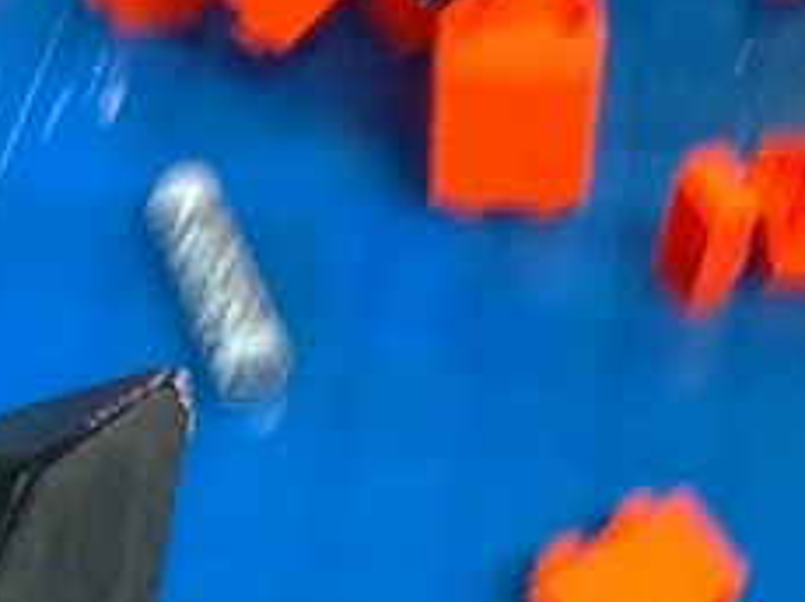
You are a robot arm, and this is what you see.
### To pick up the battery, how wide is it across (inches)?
Roughly 0.6 inches.

